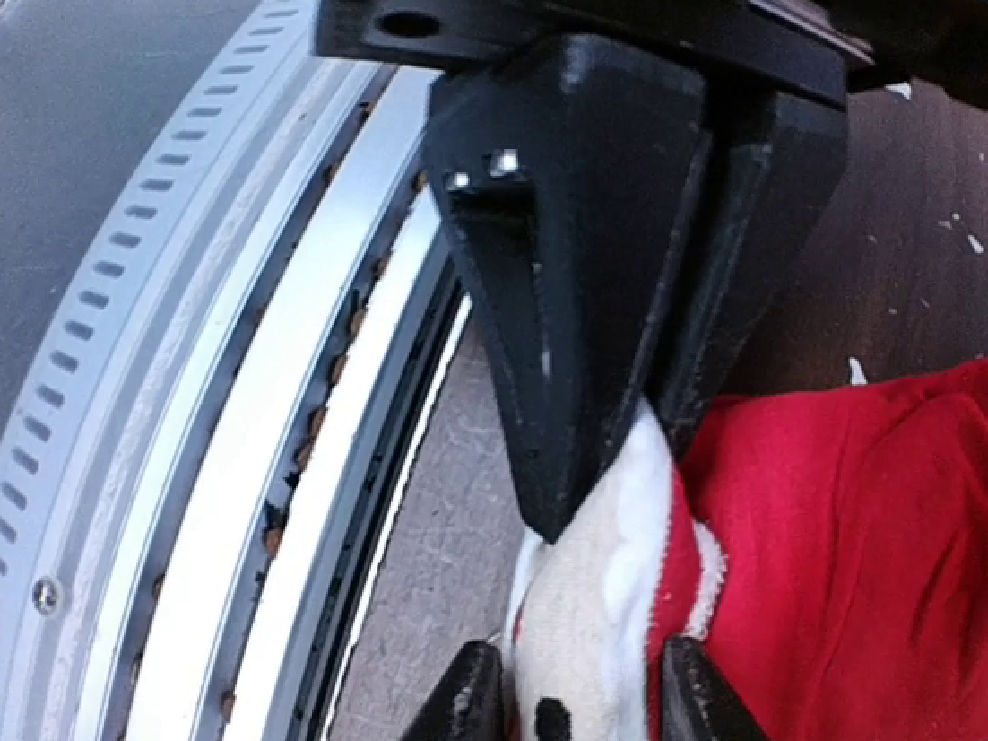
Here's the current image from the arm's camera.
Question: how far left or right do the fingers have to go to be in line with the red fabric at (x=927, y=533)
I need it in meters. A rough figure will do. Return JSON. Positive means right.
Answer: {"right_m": 0.07}

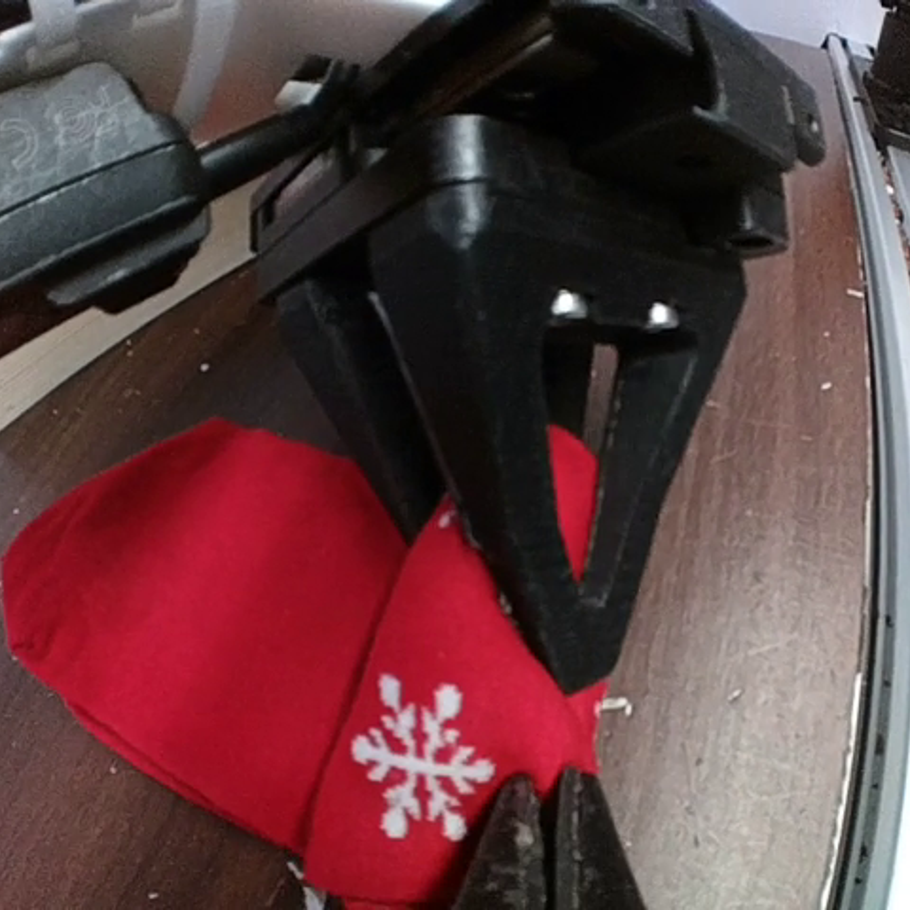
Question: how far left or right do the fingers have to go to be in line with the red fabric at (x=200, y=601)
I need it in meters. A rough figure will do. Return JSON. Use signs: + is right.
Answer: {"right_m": -0.08}

